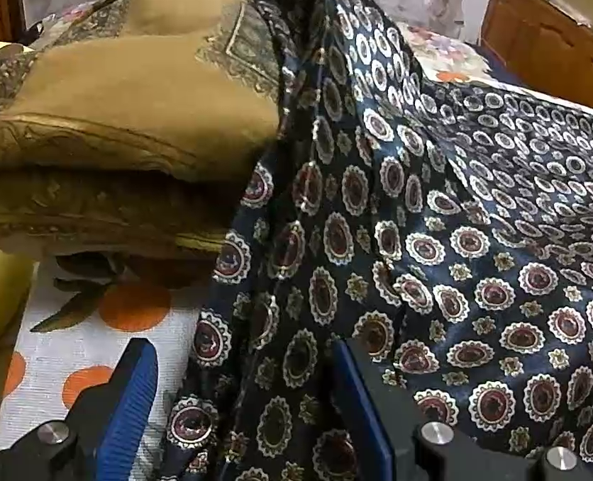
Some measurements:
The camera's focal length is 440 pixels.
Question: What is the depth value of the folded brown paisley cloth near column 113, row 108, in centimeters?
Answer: 12.5 centimeters.

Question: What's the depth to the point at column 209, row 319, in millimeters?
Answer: 126 millimeters.

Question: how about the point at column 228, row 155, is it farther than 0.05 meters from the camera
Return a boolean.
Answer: True

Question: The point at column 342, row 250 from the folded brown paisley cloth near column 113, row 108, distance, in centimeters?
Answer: 8.4 centimeters.

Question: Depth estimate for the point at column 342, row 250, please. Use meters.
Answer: 0.136 meters.

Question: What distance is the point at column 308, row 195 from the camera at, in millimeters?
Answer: 134 millimeters.

